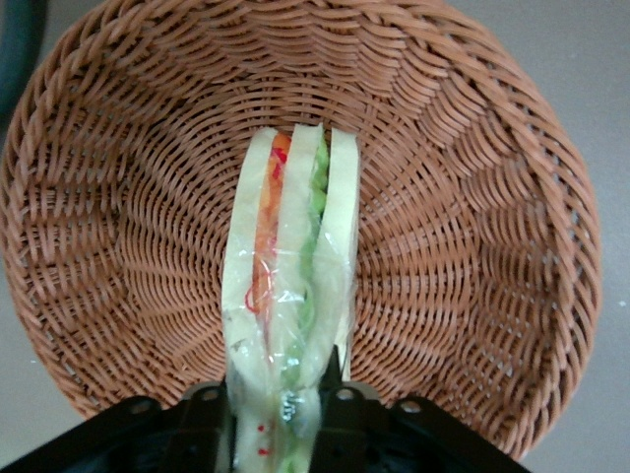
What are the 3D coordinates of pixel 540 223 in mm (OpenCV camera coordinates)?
(91, -8, 155)

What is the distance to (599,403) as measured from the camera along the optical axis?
0.231 metres

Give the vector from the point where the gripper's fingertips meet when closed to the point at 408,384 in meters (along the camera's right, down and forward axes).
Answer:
(0.067, 0.035, 0.069)

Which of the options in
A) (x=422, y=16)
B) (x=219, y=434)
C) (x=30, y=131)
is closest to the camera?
(x=219, y=434)

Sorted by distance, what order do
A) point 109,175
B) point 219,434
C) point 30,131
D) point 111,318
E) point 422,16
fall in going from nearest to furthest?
point 219,434
point 422,16
point 30,131
point 109,175
point 111,318

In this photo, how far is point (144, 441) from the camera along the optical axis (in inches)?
4.07

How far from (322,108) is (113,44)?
0.098m

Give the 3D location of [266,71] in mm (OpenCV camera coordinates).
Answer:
(-26, -86, 192)

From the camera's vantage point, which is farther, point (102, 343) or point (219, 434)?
point (102, 343)

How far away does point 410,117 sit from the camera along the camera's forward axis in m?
0.183

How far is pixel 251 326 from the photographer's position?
0.426 ft

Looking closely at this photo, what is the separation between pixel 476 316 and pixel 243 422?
14.1 cm

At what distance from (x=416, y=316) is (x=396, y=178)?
0.265ft

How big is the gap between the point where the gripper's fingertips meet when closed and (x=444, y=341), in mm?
102

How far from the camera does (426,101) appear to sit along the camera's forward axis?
167mm

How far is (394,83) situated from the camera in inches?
6.68

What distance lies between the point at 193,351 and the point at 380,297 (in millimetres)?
130

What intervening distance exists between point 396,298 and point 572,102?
131mm

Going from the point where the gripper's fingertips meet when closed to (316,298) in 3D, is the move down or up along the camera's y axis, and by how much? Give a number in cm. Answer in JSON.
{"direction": "up", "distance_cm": 3.2}

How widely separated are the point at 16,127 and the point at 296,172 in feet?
0.465

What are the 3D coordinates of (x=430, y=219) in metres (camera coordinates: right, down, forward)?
(0.058, -0.012, 0.197)

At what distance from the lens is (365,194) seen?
0.201 metres

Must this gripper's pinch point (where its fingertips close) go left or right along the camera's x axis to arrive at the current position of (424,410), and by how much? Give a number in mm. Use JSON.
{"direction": "right", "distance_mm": 42}

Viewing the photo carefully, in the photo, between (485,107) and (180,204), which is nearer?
(485,107)

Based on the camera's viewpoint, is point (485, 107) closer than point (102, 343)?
Yes

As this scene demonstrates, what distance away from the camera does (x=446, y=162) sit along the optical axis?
18.7cm

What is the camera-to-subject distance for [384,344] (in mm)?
226
